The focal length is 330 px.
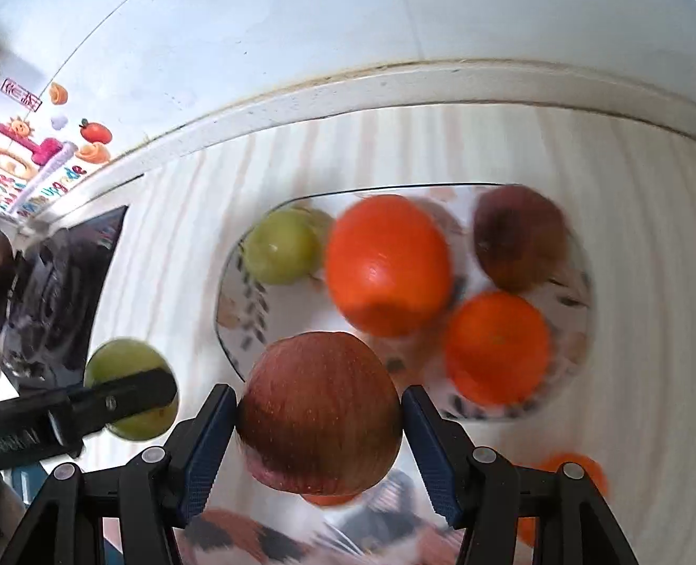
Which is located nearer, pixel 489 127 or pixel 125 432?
pixel 125 432

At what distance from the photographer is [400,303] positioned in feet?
0.551

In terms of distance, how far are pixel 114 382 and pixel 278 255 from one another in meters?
0.137

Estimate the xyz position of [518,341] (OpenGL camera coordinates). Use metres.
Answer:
(0.087, -0.028, -0.148)

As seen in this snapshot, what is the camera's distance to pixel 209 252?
1.031ft

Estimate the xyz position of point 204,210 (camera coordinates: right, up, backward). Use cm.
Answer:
(-16.0, 8.4, -33.9)

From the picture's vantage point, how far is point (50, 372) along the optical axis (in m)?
0.376

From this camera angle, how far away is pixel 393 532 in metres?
0.178

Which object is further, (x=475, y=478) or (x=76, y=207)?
(x=76, y=207)

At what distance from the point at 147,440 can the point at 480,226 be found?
0.697ft

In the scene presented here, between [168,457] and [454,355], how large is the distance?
0.462 feet

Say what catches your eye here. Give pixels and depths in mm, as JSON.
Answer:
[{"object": "dark red apple", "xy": [519, 244], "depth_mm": 156}]

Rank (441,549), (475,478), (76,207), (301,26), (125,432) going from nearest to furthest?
(475,478) < (125,432) < (441,549) < (301,26) < (76,207)

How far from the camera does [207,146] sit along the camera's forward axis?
378 millimetres

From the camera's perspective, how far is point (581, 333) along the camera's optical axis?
162 millimetres

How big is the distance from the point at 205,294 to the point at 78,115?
343 millimetres

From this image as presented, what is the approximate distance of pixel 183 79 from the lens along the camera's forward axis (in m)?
0.277

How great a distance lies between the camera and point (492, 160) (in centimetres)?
24.7
